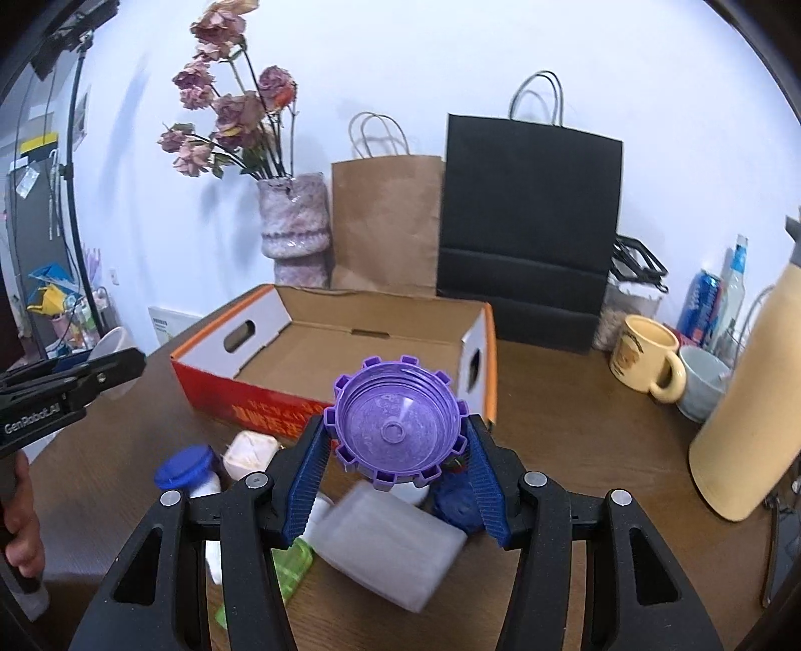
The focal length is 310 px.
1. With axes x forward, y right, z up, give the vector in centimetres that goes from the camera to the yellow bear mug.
(30.5, 32.3, -2.7)
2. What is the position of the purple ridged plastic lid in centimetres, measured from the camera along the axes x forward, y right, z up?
(11.0, 0.0, -2.8)
